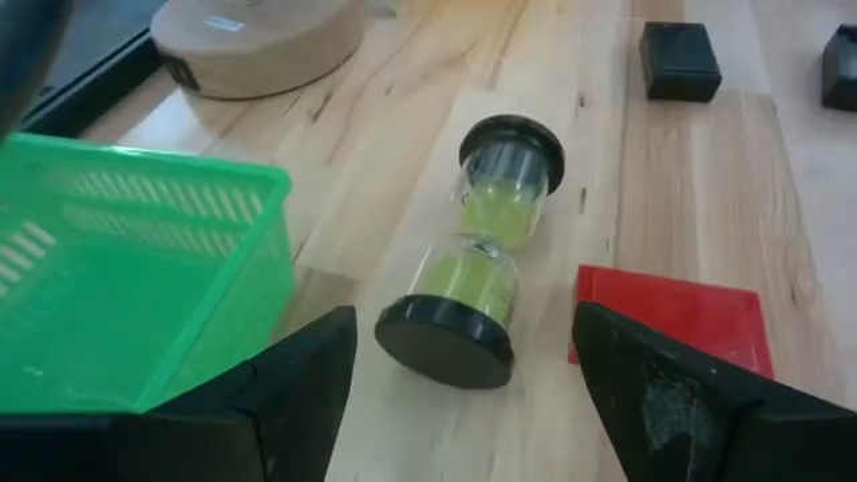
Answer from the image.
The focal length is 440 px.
[request] Moving sideways at a steady speed, the red block @ (706, 315) would exit the picture slowest by heading which way, left or right?
A) right
B) left
[reply] B
[request] For a vector drawn from the black end cap @ (442, 336) to the red block @ (706, 315) in image coordinates, does its horizontal component point right or left?
A) left
B) right
[reply] B
[request] In a left-to-right mirrored copy of this picture, which half holds the part of the green bin @ (147, 273): right or left?
A) right
B) left
[reply] A
